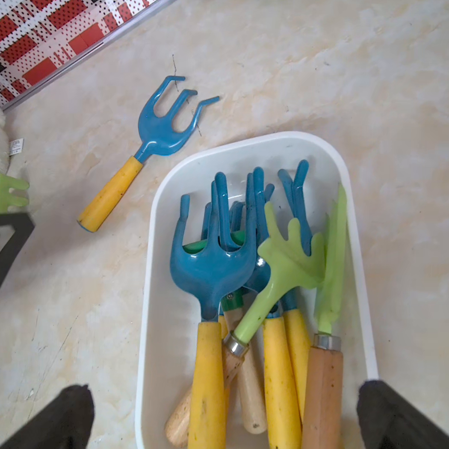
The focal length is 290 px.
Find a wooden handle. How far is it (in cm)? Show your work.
Location: (323, 397)
Opposite edges: (303, 421), (340, 423)
Span in pixels = √((340 − 303)² + (423 − 421)²) = 37 px
True span ≈ 2.3 cm
Distance from the camera = focal length × true span / span in pixels = 290 × 2.3 / 37 = 18.0 cm
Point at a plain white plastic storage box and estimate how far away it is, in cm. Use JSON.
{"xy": [277, 151], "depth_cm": 24.1}
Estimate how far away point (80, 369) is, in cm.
31.9
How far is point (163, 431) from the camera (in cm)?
21.8
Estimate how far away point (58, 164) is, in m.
0.436
